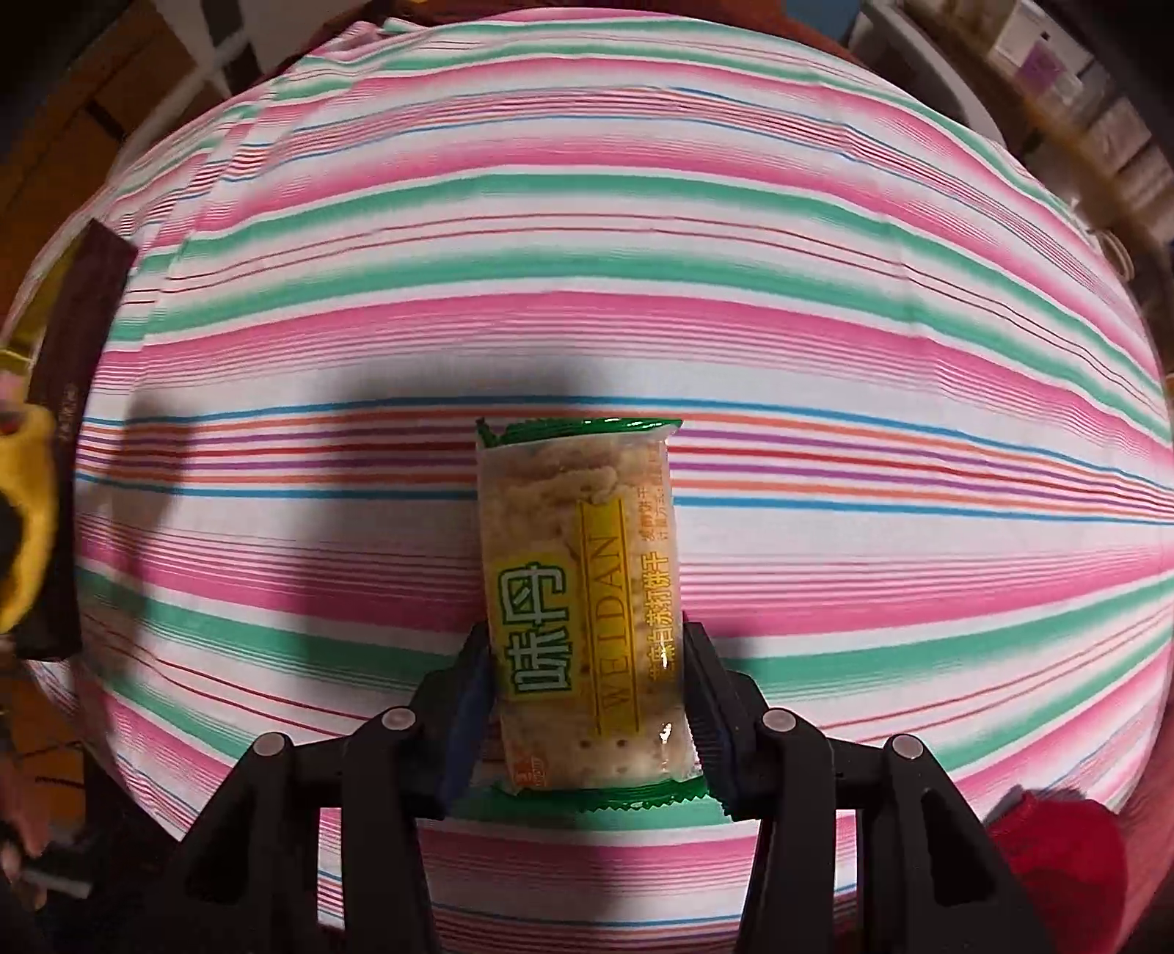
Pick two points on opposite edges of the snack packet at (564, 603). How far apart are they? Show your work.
True size ≈ 4.5 cm
Edge pixels: (488, 607), (679, 598)
Apparent size = √((679 − 488)² + (607 − 598)²) = 191 px
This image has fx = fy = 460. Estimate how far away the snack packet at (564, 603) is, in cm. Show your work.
Distance from the camera = focal length × true size ÷ apparent size = 460 × 4.5 ÷ 191 = 10.8 cm
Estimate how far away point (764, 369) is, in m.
0.133
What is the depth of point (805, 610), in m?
0.125
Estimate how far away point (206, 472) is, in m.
0.135
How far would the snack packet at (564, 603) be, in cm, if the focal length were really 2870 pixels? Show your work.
Distance from the camera = focal length × true size ÷ apparent size = 2870 × 4.5 ÷ 191 = 67.6 cm
